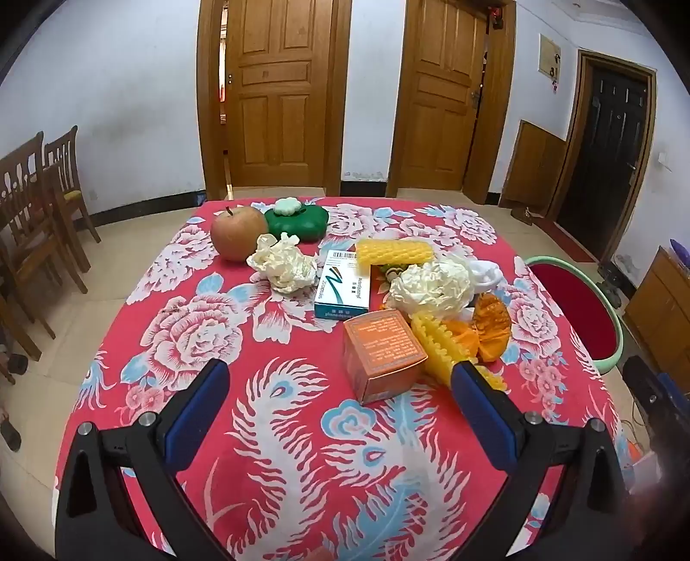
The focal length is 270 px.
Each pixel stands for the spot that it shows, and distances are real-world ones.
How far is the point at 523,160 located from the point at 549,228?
0.70 m

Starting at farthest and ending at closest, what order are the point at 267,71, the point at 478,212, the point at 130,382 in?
the point at 478,212 > the point at 267,71 > the point at 130,382

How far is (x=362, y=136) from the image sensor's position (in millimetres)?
1614

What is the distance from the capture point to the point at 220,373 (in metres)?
0.10

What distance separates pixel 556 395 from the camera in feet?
0.58

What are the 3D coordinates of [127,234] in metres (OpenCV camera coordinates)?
(-1.555, -0.374, 1.433)

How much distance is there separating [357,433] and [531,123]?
2679 mm

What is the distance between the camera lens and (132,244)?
133.6cm

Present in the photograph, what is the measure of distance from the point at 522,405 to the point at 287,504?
200mm

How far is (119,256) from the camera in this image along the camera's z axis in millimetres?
1233

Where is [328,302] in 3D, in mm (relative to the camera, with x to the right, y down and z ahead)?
(-12, 15, 234)

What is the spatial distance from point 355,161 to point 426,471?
6.179 feet

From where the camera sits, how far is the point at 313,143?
1.77 metres

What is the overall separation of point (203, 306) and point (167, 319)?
4.3 centimetres

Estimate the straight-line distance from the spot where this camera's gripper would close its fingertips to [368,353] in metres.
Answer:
0.04

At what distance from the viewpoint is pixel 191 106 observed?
1230 millimetres

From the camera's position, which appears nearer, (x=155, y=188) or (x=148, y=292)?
(x=148, y=292)

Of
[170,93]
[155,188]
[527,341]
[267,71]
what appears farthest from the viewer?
[155,188]

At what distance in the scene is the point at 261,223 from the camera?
29.0 centimetres

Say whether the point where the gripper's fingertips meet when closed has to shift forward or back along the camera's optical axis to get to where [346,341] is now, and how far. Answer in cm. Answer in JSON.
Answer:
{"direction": "forward", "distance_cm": 5.3}

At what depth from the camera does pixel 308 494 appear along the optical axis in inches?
4.98

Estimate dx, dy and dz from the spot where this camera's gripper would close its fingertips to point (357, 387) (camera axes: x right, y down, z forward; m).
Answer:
(0.011, 0.037, 0.047)

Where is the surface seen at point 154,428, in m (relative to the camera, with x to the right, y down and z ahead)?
(-0.056, 0.043, 0.056)

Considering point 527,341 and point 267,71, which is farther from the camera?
point 267,71

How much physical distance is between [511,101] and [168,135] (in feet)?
8.66

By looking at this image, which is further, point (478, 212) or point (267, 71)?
point (478, 212)

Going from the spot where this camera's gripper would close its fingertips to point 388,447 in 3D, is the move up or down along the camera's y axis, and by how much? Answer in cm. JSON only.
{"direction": "down", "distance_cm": 7.5}
